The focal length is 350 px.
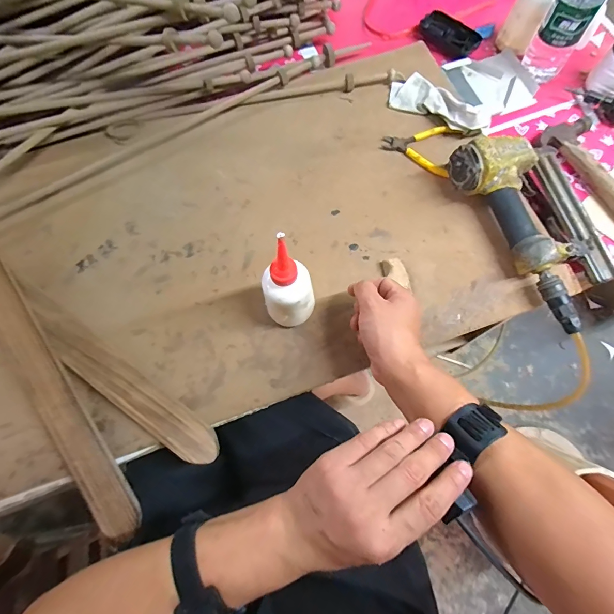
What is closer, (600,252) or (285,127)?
(600,252)

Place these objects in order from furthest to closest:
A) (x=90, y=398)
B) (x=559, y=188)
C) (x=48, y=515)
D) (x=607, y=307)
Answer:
1. (x=607, y=307)
2. (x=48, y=515)
3. (x=559, y=188)
4. (x=90, y=398)

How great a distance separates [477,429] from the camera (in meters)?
0.284

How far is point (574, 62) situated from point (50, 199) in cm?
88.0

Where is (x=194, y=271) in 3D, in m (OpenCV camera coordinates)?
(-0.160, -0.050, 0.494)

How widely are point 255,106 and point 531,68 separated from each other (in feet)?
1.535

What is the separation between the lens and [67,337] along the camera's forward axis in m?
0.419

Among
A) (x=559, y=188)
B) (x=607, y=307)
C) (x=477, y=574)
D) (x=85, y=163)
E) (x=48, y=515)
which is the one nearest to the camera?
(x=559, y=188)

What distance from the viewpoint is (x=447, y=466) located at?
0.273 meters

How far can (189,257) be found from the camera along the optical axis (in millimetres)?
498

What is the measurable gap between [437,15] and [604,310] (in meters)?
0.990

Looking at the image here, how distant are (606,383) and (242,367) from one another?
1.141m

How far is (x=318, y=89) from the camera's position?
0.584 m

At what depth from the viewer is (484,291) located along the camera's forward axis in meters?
0.470

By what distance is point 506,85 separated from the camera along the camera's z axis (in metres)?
0.570

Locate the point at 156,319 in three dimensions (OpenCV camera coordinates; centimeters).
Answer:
(-20.4, 1.6, 46.9)

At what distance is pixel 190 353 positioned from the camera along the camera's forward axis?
454mm

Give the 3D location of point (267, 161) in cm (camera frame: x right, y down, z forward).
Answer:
(-6.3, -23.2, 55.3)

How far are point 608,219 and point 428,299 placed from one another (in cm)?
29.8

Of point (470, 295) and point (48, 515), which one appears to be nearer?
point (470, 295)

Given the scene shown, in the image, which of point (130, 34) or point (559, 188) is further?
point (130, 34)

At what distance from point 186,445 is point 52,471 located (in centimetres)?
16.1

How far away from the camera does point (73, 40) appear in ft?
1.773
